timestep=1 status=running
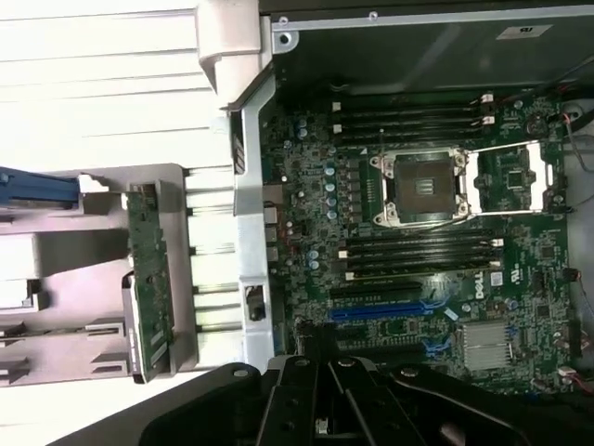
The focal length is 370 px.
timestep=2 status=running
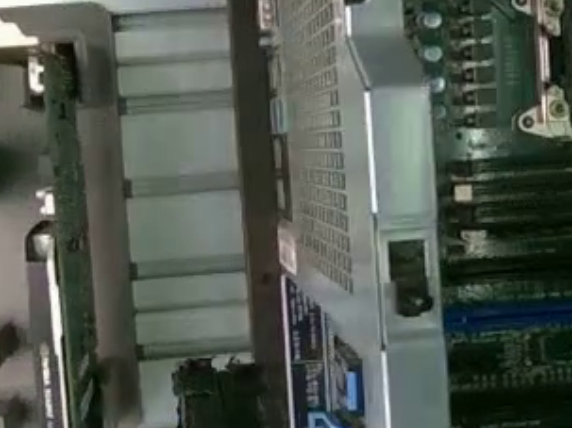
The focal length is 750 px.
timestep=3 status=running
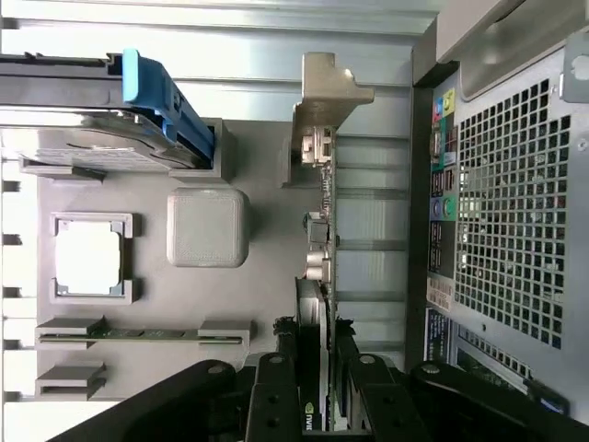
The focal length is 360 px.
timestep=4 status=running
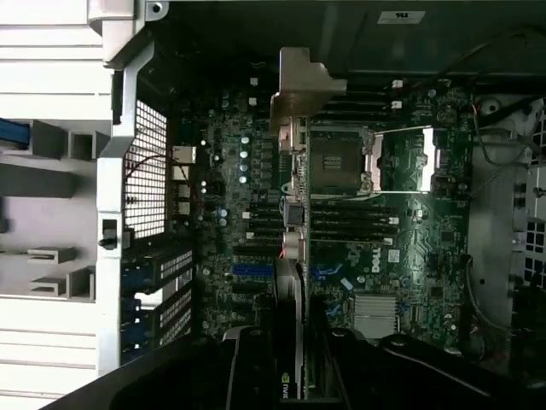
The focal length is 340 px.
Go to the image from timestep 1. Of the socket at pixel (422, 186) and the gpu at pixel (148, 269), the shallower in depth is the gpu.
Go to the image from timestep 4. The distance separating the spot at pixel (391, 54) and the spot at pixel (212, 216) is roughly 23.4 cm.
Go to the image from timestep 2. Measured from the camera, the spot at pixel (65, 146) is 27.7 cm away.
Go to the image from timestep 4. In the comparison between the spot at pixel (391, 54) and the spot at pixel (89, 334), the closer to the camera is the spot at pixel (391, 54).
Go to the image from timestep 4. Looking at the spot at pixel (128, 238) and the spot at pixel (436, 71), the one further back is the spot at pixel (436, 71).
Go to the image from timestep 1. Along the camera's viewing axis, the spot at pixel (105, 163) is 36.3 cm out.
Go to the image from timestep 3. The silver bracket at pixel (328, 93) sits 11.5 cm from the camera.
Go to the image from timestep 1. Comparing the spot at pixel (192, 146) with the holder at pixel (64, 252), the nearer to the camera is the holder at pixel (64, 252).
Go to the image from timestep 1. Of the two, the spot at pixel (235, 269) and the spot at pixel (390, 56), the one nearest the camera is the spot at pixel (390, 56).
